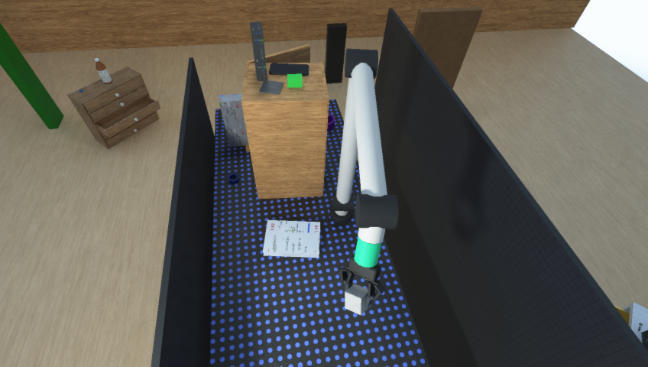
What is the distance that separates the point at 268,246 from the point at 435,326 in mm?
921

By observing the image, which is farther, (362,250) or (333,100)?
(333,100)

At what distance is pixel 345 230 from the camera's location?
57.94 inches

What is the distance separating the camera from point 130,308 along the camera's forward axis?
2.124m

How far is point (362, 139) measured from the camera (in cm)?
84.9

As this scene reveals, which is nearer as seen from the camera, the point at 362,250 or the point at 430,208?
the point at 362,250

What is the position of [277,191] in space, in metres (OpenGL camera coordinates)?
(-0.214, -0.037, -1.533)

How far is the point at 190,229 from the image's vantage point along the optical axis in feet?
4.167

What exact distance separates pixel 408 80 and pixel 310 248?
0.916m

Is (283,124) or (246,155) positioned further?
(246,155)

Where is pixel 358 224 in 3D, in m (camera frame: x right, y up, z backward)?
(0.079, -0.094, -0.777)

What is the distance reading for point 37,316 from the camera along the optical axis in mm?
2071

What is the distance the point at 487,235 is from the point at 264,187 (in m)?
0.912

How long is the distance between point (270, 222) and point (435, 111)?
32.91 inches

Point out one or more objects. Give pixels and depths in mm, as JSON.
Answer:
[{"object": "box", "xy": [258, 50], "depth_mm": 1148}, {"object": "block", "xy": [294, 80], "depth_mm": 1197}, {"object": "tile", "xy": [271, 87], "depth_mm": 1206}]

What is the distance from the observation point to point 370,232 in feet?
2.568

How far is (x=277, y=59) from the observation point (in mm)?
1378

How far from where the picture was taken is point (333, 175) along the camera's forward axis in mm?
1678
